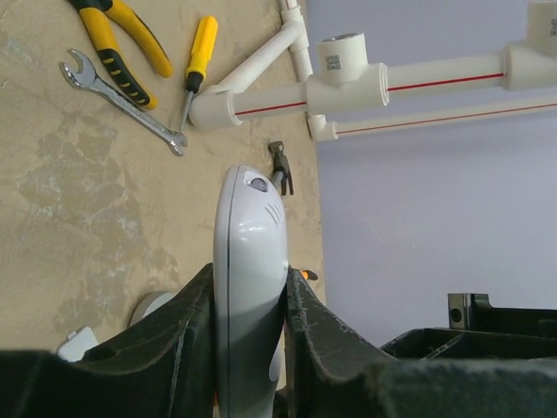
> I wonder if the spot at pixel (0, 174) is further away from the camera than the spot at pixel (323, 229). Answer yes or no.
no
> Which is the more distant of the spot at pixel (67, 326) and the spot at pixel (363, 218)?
the spot at pixel (363, 218)
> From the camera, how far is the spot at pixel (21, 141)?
The depth is 228 millimeters.
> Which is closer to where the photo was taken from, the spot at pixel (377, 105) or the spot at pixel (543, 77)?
The spot at pixel (543, 77) is closer.
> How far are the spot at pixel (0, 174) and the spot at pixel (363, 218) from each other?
Straight line: 687 millimeters.
